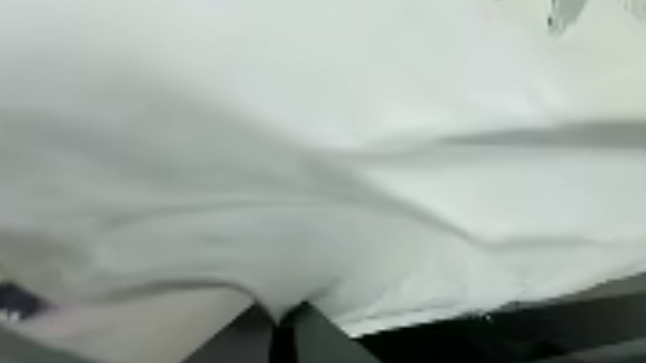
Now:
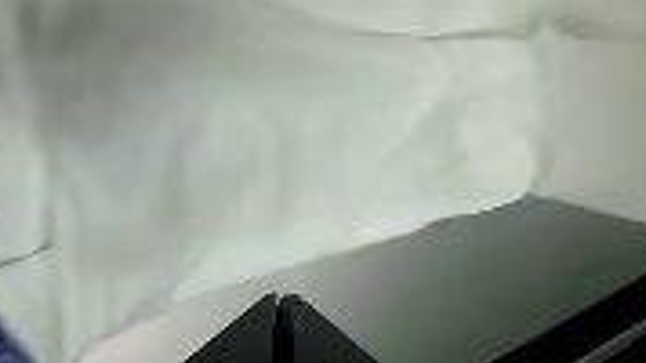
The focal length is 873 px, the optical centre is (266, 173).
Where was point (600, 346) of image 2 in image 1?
out of view
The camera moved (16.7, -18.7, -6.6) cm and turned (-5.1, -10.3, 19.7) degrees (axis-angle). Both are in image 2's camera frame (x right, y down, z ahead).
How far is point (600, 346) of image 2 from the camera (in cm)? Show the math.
Match in image 1: out of view, so can't triangulate
Estimated depth ≈ 63.2 cm
